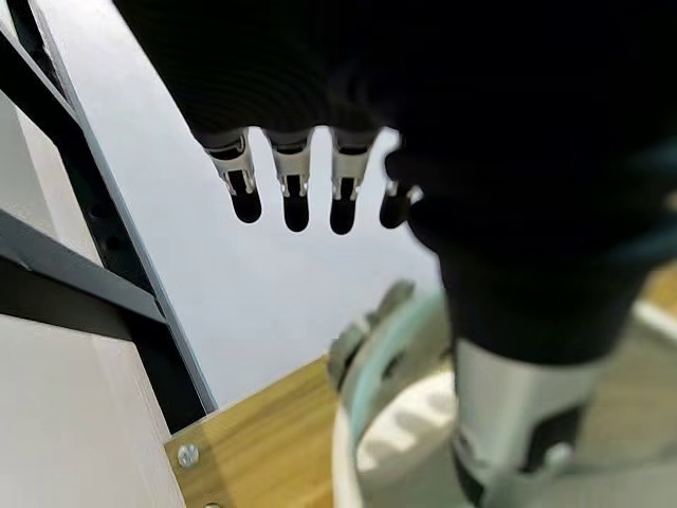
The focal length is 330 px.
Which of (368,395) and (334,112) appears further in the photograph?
(368,395)

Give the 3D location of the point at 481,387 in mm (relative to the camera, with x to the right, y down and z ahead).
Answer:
(32, 26, 77)

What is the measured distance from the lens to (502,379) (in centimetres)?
7.1

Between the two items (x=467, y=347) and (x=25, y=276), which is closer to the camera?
(x=467, y=347)

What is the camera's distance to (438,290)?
0.25m

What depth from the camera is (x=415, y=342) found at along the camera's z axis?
0.17 meters

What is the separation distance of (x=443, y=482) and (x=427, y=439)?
0.02 metres

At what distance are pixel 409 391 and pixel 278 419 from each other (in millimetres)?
77

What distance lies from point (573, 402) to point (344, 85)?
73mm

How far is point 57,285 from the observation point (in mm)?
170

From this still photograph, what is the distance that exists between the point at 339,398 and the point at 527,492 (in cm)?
9.2

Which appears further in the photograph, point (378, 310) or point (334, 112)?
point (378, 310)

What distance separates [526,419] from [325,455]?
0.14 m

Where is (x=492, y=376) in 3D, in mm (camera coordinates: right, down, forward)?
(32, 22, 72)

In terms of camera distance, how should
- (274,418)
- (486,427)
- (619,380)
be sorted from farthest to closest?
(274,418)
(619,380)
(486,427)

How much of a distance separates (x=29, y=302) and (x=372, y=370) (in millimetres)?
179

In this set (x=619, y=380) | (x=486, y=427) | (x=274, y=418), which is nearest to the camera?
(x=486, y=427)

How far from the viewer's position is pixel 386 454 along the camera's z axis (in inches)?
6.72

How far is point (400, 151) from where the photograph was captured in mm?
65

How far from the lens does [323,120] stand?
0.252 ft

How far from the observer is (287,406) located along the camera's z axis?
0.633ft

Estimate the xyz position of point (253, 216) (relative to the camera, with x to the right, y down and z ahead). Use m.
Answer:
(-0.046, -0.029, 0.165)

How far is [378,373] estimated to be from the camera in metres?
0.17
